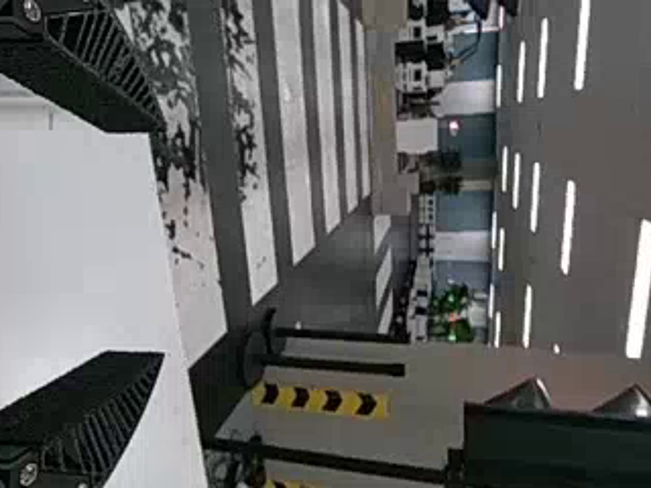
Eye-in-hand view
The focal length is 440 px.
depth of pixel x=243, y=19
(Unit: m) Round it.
Pixel x=243, y=19 sits about 2.4 m away.
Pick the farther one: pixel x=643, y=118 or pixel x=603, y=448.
That's pixel x=643, y=118.
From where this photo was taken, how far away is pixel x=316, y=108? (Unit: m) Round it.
Maybe 3.8 m.
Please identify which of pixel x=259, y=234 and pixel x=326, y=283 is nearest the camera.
The nearer one is pixel x=259, y=234.
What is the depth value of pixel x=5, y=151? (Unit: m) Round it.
It's about 0.4 m away.
